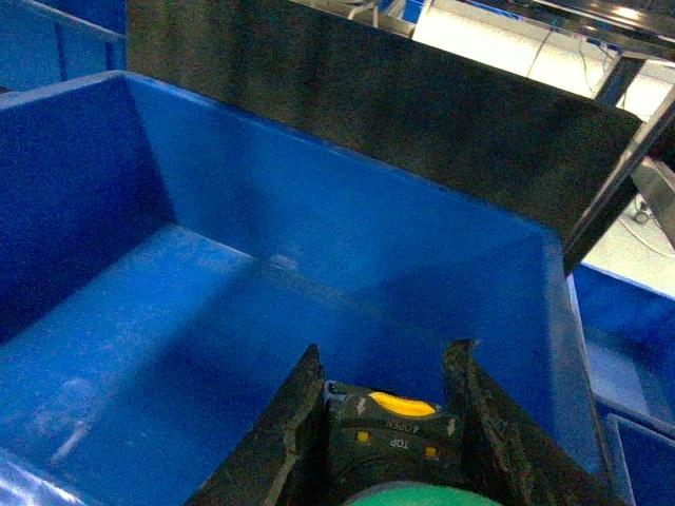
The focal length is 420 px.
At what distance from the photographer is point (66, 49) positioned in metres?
0.689

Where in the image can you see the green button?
(422, 497)

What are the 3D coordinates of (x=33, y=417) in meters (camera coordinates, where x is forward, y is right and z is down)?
(0.330, -0.242, 0.124)

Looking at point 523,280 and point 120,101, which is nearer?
point 523,280

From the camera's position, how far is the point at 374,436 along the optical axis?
8.0cm

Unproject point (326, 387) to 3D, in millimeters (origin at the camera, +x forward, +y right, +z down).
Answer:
(91, -4, 27)

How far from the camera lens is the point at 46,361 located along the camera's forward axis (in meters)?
0.366

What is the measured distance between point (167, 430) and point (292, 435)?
325mm

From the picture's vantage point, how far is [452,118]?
0.372 metres

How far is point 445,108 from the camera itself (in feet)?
1.214

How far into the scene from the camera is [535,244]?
372 mm

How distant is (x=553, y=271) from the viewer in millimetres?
328

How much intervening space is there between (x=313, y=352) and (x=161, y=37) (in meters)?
0.453

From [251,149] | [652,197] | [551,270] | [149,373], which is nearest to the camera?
[551,270]

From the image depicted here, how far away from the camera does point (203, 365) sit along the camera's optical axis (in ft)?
1.293

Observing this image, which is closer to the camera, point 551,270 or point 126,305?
point 551,270

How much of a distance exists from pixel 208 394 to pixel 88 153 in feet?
0.897

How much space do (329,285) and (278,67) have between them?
23.7 centimetres
